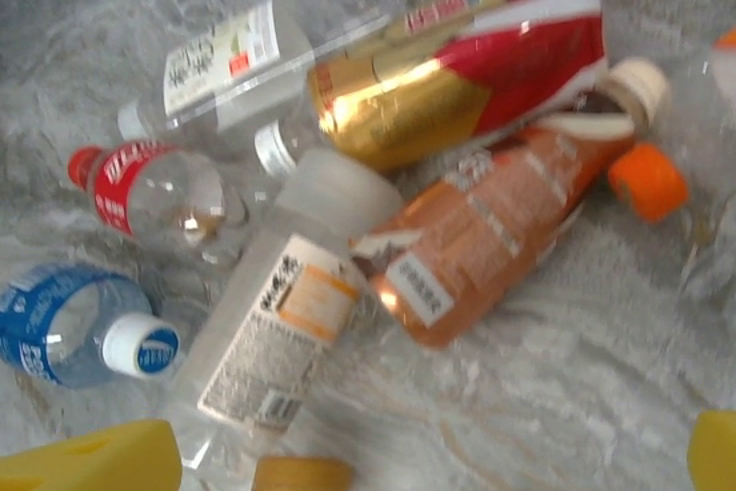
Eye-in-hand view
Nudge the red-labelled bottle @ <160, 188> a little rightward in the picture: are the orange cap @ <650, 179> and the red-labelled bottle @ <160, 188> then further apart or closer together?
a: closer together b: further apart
a

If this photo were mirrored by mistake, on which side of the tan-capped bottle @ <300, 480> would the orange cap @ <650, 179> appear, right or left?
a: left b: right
a

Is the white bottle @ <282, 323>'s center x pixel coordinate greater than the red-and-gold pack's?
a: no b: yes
a

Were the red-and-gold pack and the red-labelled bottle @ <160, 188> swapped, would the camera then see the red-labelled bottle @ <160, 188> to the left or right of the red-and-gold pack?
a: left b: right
b

